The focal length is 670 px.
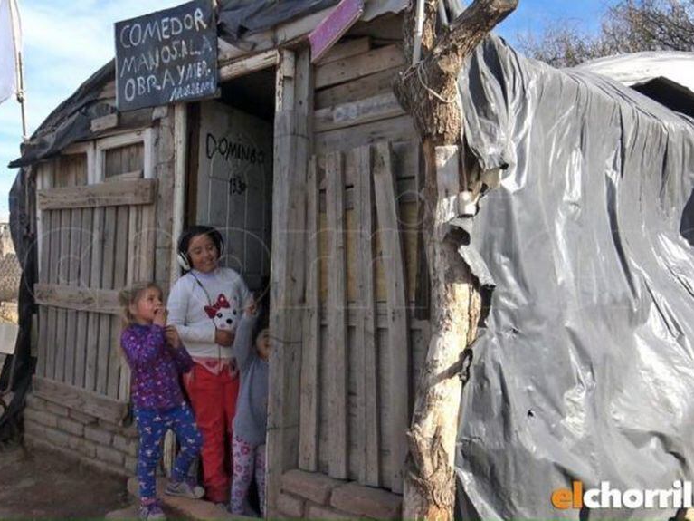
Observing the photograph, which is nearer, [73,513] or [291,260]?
[291,260]

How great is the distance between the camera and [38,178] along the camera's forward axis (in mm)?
6308

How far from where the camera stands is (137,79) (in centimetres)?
496

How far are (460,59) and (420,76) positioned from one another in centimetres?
18

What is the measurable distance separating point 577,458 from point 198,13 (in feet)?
11.9

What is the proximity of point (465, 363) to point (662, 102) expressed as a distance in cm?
364

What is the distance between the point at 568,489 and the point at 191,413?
7.71ft

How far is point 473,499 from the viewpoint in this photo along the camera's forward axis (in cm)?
277

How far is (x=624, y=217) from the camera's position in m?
3.67

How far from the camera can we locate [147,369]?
4024mm

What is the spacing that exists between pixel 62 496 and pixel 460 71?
4277 mm

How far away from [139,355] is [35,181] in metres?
3.26

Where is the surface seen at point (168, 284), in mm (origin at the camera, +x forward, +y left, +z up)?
(4827, 1290, -177)

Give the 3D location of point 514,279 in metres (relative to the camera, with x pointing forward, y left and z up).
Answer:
(3.03, -0.75, -0.09)

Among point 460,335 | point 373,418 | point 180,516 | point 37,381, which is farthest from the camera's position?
point 37,381

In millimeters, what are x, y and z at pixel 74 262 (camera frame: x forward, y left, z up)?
(5747, 2352, -16)

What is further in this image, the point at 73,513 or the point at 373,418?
the point at 73,513

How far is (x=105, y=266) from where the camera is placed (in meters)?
5.43

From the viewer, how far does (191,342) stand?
4.28 metres

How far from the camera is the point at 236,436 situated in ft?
13.8

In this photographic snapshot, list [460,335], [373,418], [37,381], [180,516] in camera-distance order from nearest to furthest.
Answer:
[460,335] < [373,418] < [180,516] < [37,381]

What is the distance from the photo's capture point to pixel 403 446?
10.8 ft

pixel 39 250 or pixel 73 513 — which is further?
pixel 39 250
